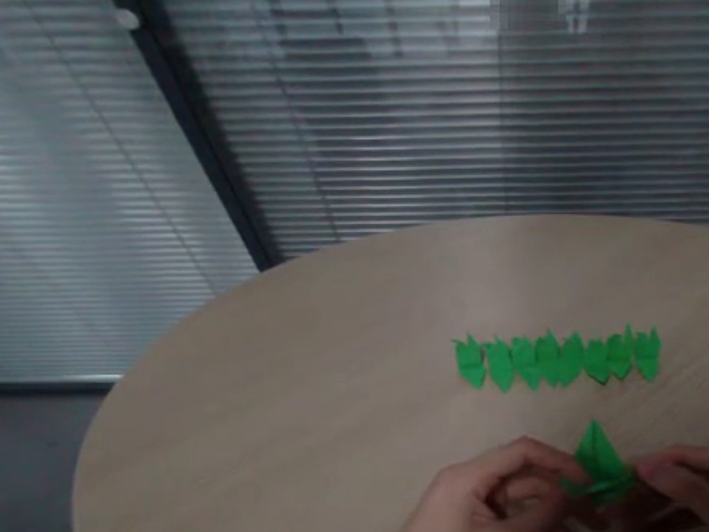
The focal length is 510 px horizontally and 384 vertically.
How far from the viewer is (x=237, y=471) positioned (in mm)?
388

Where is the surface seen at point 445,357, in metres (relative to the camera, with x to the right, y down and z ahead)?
(0.083, 0.114, 0.481)

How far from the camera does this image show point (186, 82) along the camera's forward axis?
3.731 feet

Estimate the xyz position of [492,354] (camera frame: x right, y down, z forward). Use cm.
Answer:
(12.2, 10.3, 45.0)

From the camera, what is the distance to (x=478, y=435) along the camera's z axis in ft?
1.231

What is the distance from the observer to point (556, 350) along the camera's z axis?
0.437 m

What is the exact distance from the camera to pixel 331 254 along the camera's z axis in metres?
0.813

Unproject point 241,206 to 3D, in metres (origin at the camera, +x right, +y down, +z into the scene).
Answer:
(-0.214, -0.150, 1.247)

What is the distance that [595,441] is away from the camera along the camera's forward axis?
23.0cm

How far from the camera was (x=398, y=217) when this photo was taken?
49.33 inches

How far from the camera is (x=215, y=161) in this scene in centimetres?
120.2

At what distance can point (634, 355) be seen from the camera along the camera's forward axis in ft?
1.346
